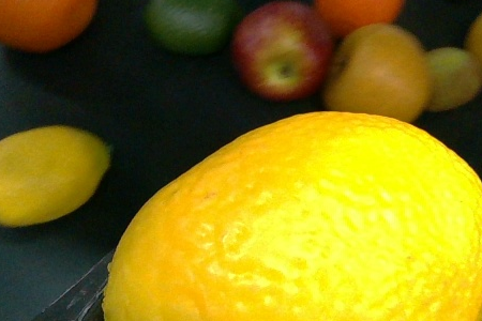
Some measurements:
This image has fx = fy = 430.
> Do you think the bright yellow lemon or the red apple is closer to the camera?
The bright yellow lemon is closest.
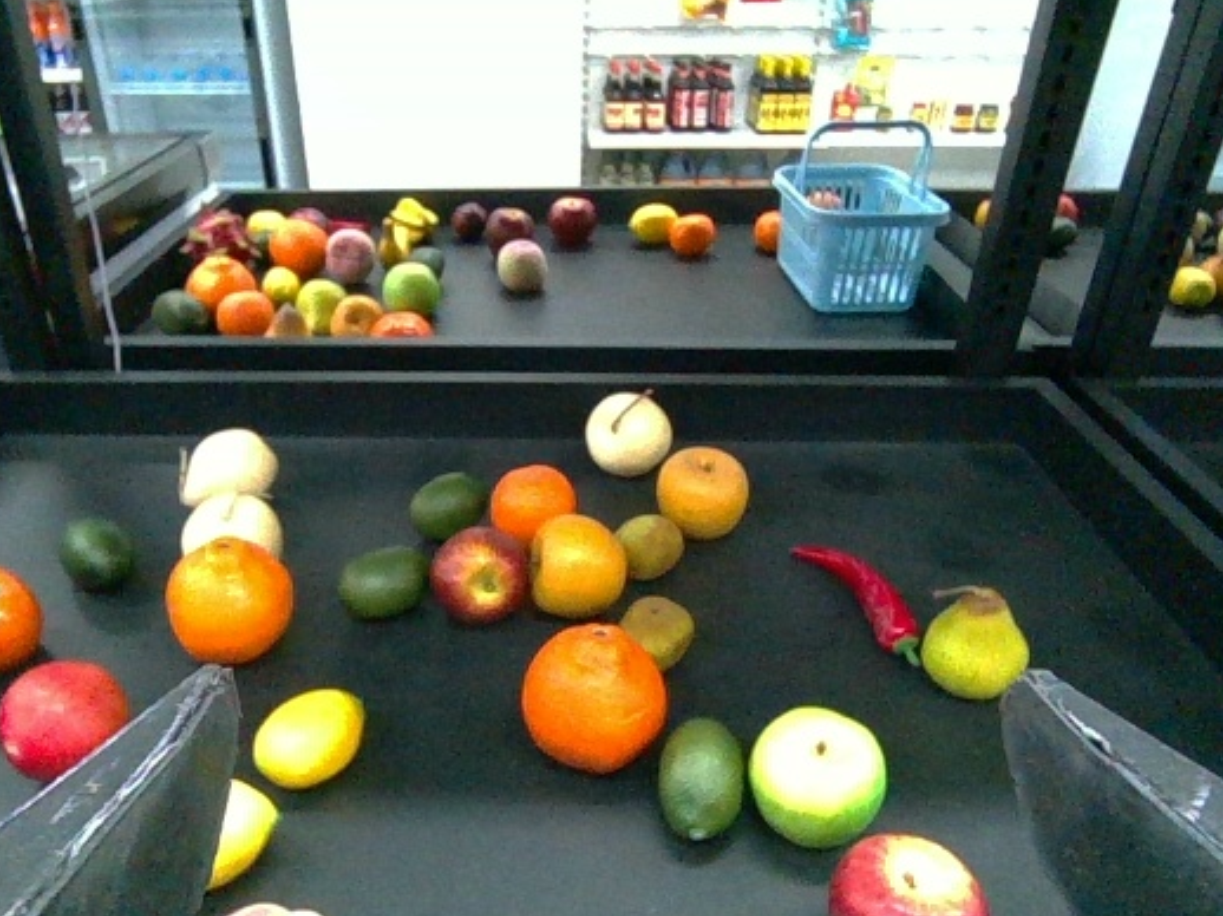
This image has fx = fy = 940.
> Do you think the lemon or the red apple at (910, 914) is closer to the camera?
The red apple is closest.
